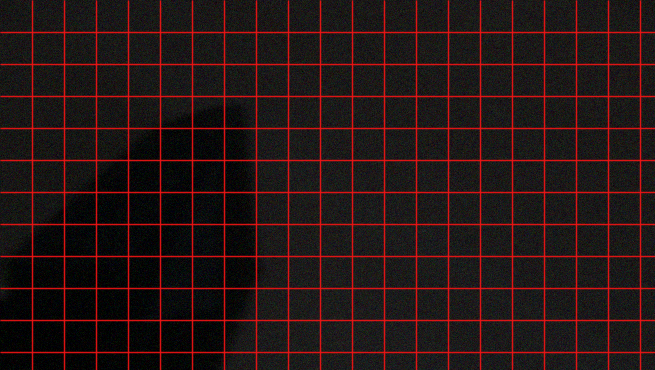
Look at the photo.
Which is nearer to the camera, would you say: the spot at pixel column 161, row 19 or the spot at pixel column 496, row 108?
the spot at pixel column 496, row 108
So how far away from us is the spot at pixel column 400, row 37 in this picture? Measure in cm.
about 26.1 cm
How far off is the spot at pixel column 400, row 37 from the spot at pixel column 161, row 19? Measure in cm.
about 10.1 cm
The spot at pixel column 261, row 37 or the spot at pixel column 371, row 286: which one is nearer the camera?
the spot at pixel column 371, row 286
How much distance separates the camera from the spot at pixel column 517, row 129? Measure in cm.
about 21.3 cm
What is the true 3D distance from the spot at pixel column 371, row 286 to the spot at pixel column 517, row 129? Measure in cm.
about 6.3 cm
